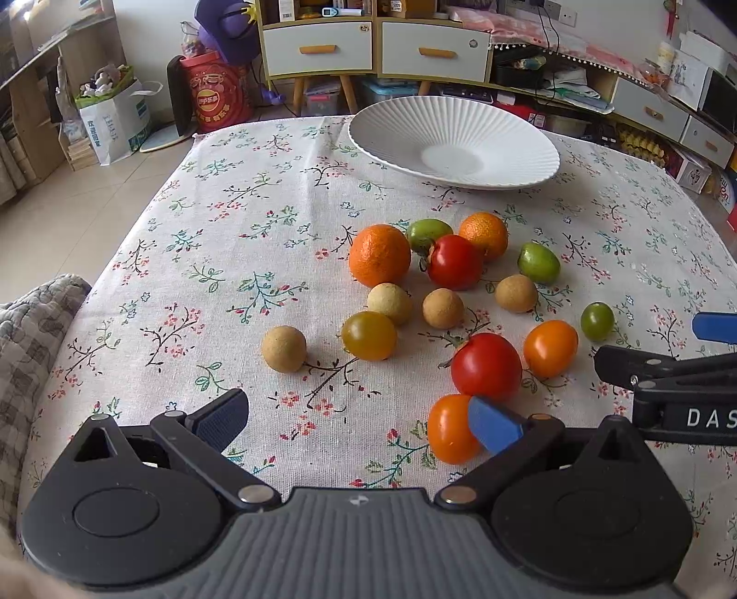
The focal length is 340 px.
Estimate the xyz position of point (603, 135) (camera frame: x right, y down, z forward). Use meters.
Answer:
(0.943, -0.691, 0.928)

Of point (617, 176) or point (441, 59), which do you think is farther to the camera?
point (441, 59)

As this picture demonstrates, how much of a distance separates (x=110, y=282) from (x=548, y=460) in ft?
1.06

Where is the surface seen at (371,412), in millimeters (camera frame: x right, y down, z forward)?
(7, 52, 179)

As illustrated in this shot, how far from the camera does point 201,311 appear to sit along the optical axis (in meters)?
0.22

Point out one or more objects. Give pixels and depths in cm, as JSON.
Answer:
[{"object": "yellow-green tomato", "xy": [368, 335], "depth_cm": 18.4}, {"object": "green fruit", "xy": [428, 233], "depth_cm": 23.0}]

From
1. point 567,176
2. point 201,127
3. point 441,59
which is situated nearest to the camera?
point 567,176

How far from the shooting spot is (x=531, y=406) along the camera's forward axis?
174mm

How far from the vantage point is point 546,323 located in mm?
180

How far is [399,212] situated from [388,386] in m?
0.15

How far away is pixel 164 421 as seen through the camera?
0.280 feet

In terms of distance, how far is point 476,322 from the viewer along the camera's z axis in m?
0.21

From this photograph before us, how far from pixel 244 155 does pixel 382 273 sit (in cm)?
25.9

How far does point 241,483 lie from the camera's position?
0.205ft

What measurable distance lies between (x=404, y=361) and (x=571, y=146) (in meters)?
0.42

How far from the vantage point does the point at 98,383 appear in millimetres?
188

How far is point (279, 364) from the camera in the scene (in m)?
0.18

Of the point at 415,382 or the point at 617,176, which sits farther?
the point at 617,176
